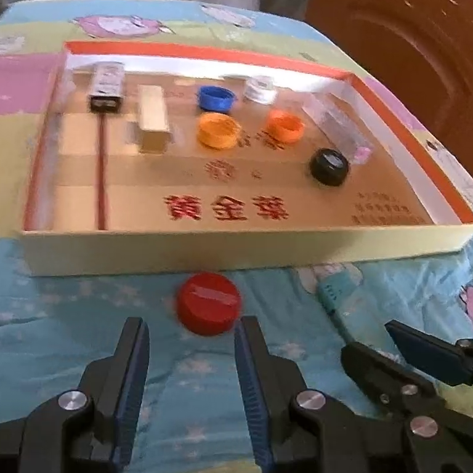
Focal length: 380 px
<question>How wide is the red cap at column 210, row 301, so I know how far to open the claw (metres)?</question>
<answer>Around 0.030 metres.</answer>
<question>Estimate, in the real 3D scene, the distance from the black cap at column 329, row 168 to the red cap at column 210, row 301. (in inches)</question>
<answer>Around 5.7 inches.</answer>
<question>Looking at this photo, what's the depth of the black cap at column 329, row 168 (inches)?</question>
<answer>Around 10.0 inches.</answer>
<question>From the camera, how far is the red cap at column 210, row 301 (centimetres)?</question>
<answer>Around 17.1 centimetres.</answer>
